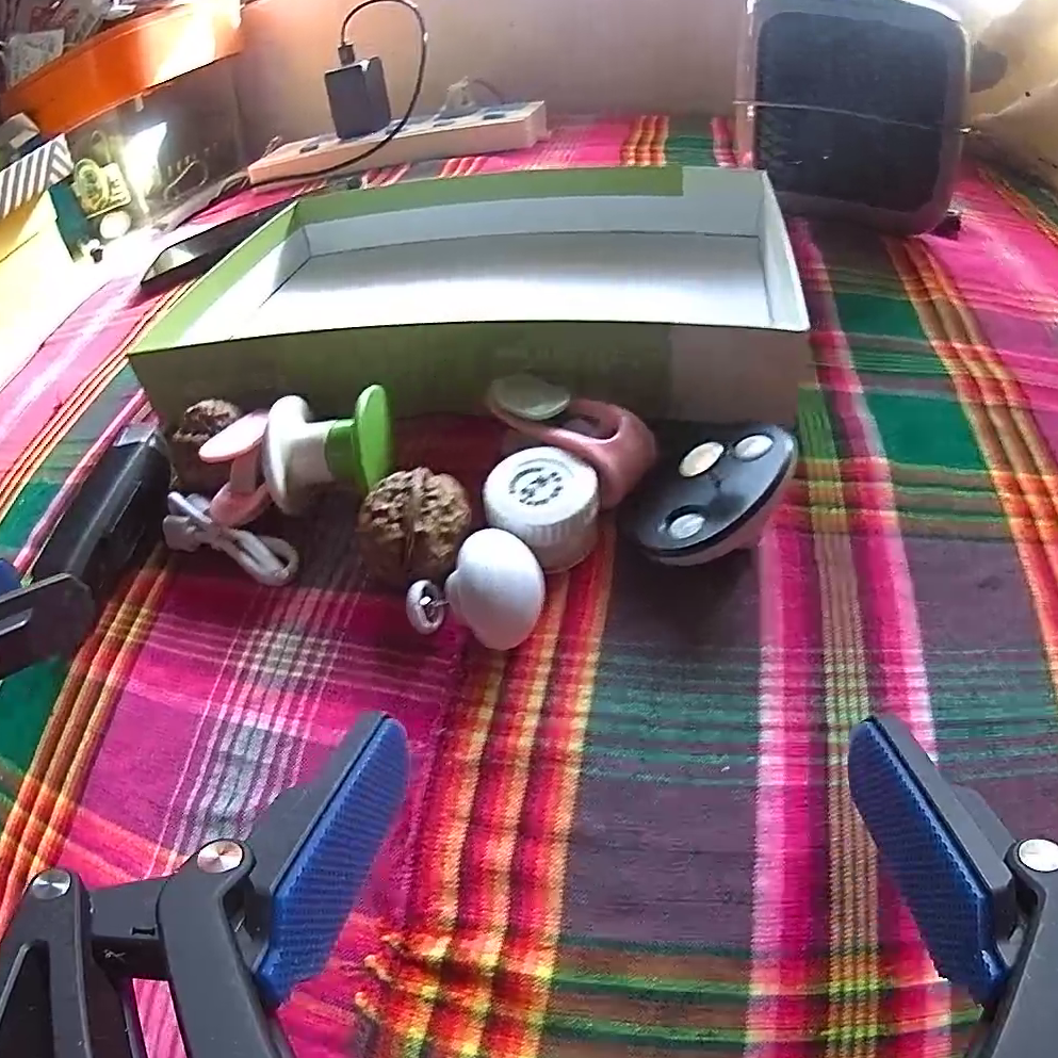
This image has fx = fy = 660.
Q: Which way should the black disc slide to reach the nearer side edge of the photo, right or left?
a) right
b) left
A: a)
Q: If you subtract the horizontal image position of the black disc from that of the white round cap located at column 540, row 505, measured from the left edge, is the result positive?
a) no
b) yes
A: a)
Q: Were this image turned on its side counterclockwise, would the white round cap located at column 540, row 505 be shown below or above the black fan heater?
a) above
b) below
A: b)
Q: Putting the white mushroom-shaped knob and the black fan heater in a lunchbox without changing their sideways order in the image, on which side does the black fan heater end up: right or left?
a) right
b) left
A: a)
